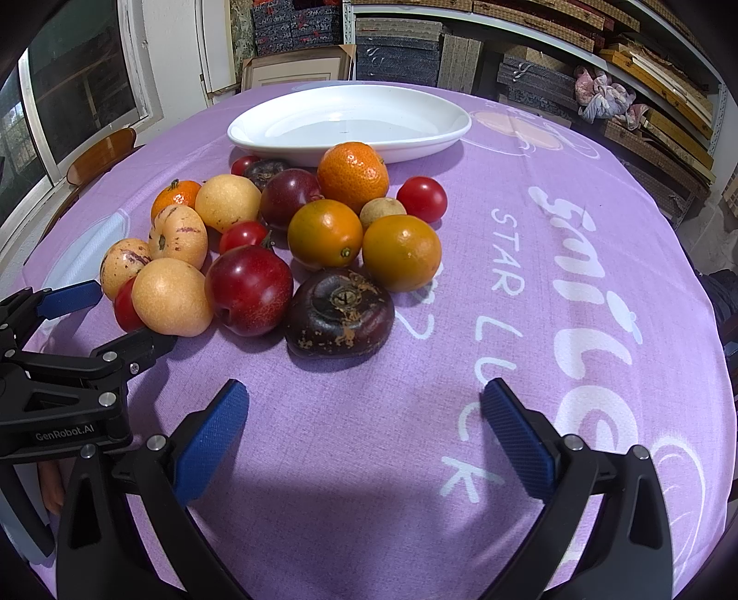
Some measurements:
(1) If you stuck a marker halfway between the pale round fruit at (x=167, y=294) and the orange-yellow fruit at (x=352, y=173), which side of the marker would the orange-yellow fruit at (x=352, y=173) be on, right or left?
Solution: right
(2) If pixel rows were numbered from the bottom of the photo upward, which of the pale round fruit at (x=167, y=294) or the orange-yellow fruit at (x=352, y=173) would sit on a lower-numbered row?
Solution: the pale round fruit
(3) Which direction, right or left from the camera's perspective, does the pale round fruit at (x=167, y=294) travel if someone pushes it directly away from the dark purple fruit at (x=339, y=315)?
Solution: left
(4) Pulled directly away from the camera, would the pale round fruit at (x=167, y=294) lead the way ahead of the orange-yellow fruit at (x=352, y=173)?
Solution: no
(5) After a quarter turn clockwise of the image, which of the orange-yellow fruit at (x=352, y=173) or the dark purple fruit at (x=339, y=315) lies closer to the right edge?
Solution: the orange-yellow fruit
